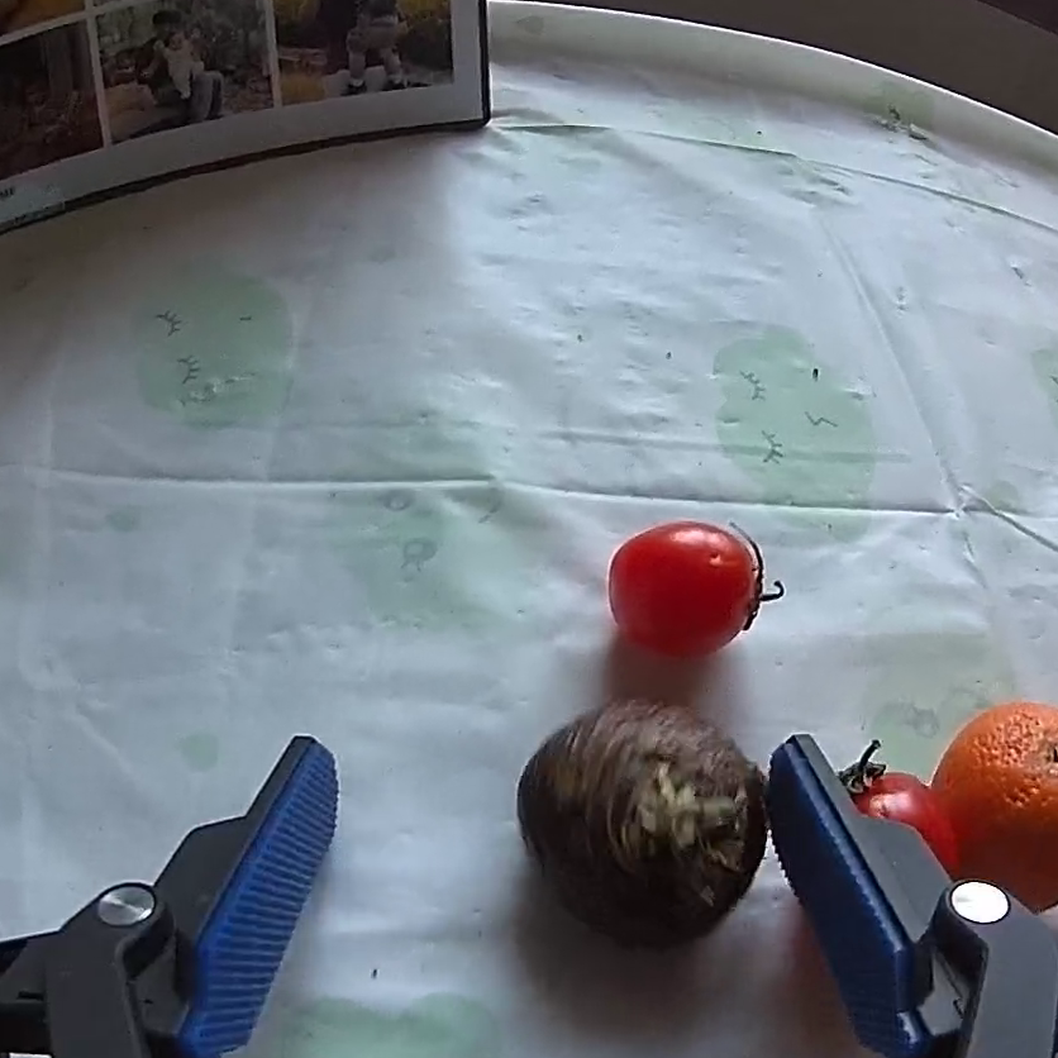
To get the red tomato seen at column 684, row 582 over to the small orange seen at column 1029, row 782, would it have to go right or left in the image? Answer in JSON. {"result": "right"}
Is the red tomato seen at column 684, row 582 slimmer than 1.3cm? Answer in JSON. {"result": false}
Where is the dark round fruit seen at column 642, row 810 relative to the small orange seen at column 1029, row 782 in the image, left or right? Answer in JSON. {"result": "left"}
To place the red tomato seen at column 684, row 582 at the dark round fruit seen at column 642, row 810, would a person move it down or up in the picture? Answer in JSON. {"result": "down"}
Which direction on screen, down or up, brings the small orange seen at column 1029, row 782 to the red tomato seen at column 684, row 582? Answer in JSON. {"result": "up"}
